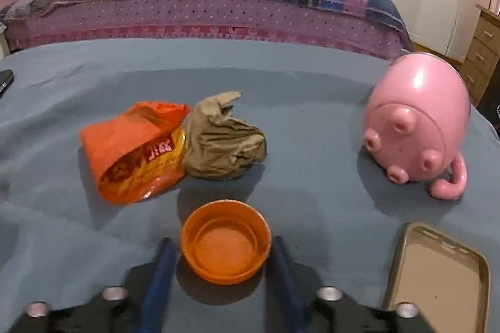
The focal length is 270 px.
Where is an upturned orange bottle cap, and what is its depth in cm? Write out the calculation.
Location: (225, 247)
Opposite edges: (180, 242), (270, 242)
Apparent span = 270 - 180 = 90 px
Actual span ≈ 4.0 cm
Distance from the camera = focal length · actual span / apparent span = 270 · 4.0 / 90 = 12.0 cm
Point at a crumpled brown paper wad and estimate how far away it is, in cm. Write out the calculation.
Location: (224, 147)
Opposite edges: (183, 160), (247, 122)
Apparent span = √((247 - 183)² + (160 - 122)²) = 74 px
Actual span ≈ 3.9 cm
Distance from the camera = focal length · actual span / apparent span = 270 · 3.9 / 74 = 14.2 cm
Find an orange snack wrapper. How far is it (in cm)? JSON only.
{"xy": [137, 157], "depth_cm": 15.1}
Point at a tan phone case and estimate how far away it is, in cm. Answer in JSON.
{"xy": [438, 287], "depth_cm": 9.8}
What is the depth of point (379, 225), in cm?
13.1
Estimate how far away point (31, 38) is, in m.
1.098
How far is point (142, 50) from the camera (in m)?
0.266
